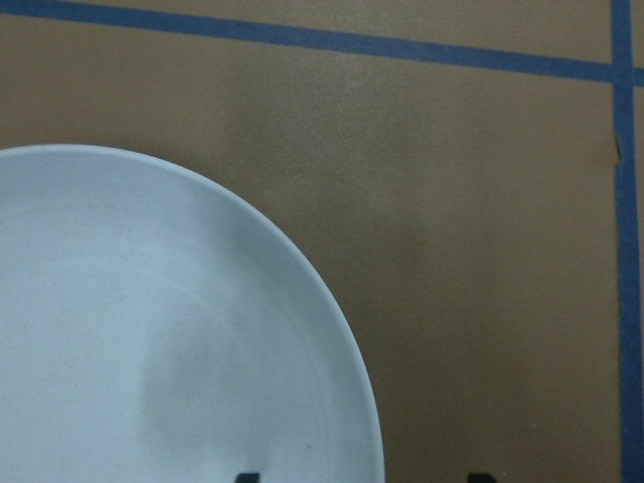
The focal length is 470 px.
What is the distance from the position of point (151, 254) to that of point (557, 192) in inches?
6.91

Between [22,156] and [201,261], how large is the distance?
0.075 metres

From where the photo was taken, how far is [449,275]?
0.642 feet

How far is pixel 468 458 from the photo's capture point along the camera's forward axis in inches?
7.13

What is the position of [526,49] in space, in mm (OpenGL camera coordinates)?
(96, 90, -220)

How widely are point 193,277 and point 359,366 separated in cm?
7.5

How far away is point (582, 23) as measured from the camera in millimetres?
224

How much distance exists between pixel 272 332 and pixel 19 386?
0.320 ft

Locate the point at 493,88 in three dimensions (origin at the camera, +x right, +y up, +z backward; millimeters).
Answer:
(79, 70, -215)

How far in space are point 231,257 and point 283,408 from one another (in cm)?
6.1

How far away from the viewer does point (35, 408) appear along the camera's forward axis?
0.174m

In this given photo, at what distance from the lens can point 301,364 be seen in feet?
0.573

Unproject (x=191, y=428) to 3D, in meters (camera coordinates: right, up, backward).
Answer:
(-0.050, -0.071, -0.176)

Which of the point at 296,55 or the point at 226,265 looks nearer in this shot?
the point at 226,265

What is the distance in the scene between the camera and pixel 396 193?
0.664 ft

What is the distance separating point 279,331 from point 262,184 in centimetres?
6.4

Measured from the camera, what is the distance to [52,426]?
6.83 inches

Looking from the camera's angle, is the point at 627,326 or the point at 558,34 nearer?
the point at 627,326

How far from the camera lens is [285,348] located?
177mm

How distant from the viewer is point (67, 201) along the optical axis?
181 millimetres

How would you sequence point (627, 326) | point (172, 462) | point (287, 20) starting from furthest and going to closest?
1. point (287, 20)
2. point (627, 326)
3. point (172, 462)

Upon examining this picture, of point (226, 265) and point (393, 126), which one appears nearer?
point (226, 265)

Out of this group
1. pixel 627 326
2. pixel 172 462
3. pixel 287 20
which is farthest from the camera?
pixel 287 20
